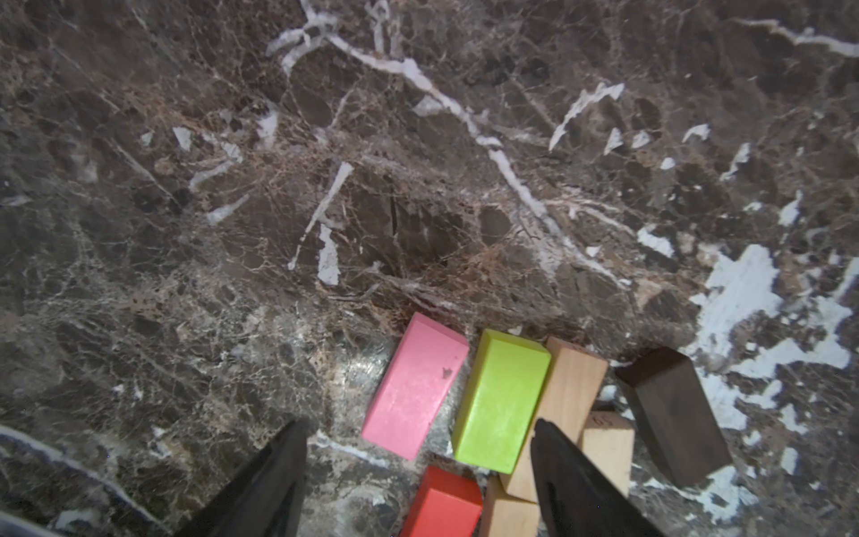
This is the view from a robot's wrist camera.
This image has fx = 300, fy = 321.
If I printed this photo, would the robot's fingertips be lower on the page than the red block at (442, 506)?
no

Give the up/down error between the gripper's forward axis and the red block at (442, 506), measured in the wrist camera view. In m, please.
0.078 down

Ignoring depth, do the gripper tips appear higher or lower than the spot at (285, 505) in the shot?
higher

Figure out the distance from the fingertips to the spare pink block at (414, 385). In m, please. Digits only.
0.045

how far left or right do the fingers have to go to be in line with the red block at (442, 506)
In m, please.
0.011 right

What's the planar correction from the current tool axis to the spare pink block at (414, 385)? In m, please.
0.003 left, 0.021 down

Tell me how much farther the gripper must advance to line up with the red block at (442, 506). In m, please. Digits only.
0.020

